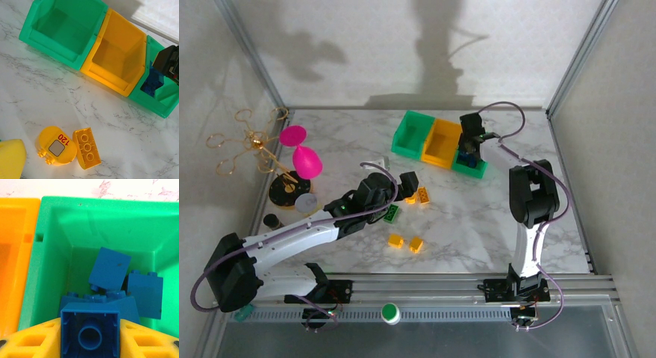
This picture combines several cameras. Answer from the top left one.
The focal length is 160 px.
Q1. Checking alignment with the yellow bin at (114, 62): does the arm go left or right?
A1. right

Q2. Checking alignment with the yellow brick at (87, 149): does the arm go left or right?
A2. left

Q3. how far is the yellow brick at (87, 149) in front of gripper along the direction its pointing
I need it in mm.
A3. approx. 128 millimetres

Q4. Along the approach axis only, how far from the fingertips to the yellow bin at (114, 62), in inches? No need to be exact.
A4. approx. 14 inches

